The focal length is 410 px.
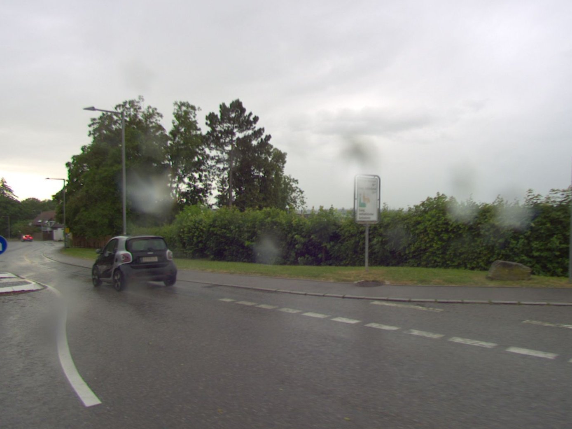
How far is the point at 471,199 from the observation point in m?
13.2

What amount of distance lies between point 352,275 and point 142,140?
38542 millimetres

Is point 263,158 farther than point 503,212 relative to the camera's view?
Yes

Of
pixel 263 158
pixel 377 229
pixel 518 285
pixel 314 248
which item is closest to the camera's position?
pixel 518 285

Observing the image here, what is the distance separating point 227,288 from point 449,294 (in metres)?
5.71

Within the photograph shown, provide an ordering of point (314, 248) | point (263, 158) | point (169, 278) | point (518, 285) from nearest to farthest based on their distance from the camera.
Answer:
point (518, 285) → point (169, 278) → point (314, 248) → point (263, 158)

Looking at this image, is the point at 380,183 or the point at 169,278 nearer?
the point at 169,278

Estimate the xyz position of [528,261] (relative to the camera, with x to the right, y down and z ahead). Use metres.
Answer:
(7.15, 1.35, 11.66)

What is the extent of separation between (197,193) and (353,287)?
151ft

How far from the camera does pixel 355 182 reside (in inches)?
462

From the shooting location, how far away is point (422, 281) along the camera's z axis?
1002 cm

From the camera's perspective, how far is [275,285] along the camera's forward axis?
11076mm

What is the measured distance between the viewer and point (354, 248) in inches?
659

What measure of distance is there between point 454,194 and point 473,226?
1.22 metres

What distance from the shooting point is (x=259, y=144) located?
52.2 meters

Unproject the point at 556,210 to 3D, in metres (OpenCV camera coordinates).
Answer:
(7.79, -0.11, 11.41)

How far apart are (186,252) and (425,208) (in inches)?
342

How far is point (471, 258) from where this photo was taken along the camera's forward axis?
517 inches

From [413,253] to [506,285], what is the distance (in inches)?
223

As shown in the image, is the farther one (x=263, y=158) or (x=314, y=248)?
(x=263, y=158)

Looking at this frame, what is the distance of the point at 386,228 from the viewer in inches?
612

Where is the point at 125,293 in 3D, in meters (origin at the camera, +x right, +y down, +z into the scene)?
(-4.18, 2.02, 10.98)

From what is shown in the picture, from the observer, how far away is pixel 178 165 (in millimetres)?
45837
